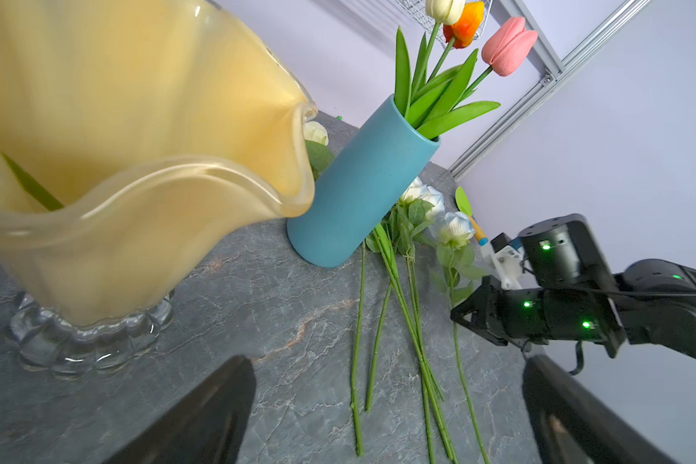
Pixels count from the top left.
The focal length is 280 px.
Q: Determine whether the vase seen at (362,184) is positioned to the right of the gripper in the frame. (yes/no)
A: No
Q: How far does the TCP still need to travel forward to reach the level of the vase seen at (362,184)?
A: 22.1 centimetres
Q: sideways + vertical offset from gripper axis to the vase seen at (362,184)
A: Left by 2.3 centimetres and down by 2.7 centimetres
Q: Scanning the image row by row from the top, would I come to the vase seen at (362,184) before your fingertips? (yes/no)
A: Yes
